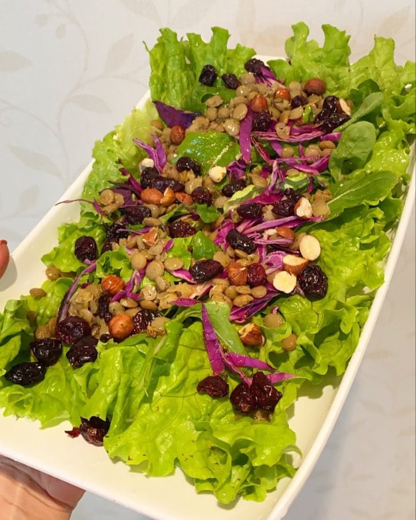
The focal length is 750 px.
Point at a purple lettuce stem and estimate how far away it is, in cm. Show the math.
Location: (212, 344)
Opposite edges: (202, 305), (219, 373)
Apparent size = √((219 - 202)² + (373 - 305)²) = 70 px
Real size ≈ 2.7 cm
Distance from the camera = focal length × real size / apparent size = 750 × 2.7 / 70 = 28.9 cm
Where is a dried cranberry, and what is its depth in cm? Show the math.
Location: (26, 373)
Opposite edges: (4, 377), (45, 369)
Apparent size = √((45 - 4)² + (377 - 369)²) = 42 px
Real size ≈ 1.6 cm
Distance from the camera = focal length × real size / apparent size = 750 × 1.6 / 42 = 28.6 cm
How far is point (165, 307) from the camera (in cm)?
30.0
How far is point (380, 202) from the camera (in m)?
0.302
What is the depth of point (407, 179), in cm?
31.3
